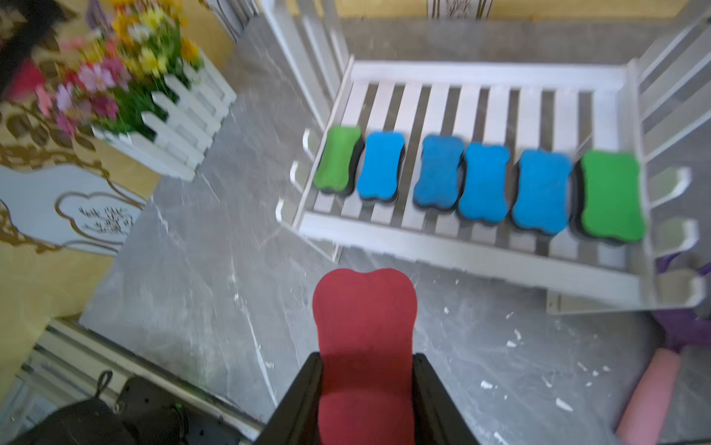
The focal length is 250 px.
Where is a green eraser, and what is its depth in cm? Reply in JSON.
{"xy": [338, 163], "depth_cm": 24.9}
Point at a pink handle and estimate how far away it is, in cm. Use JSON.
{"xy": [646, 393], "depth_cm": 25.5}
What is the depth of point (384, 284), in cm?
9.9
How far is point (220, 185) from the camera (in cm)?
46.5
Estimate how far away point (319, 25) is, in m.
0.23
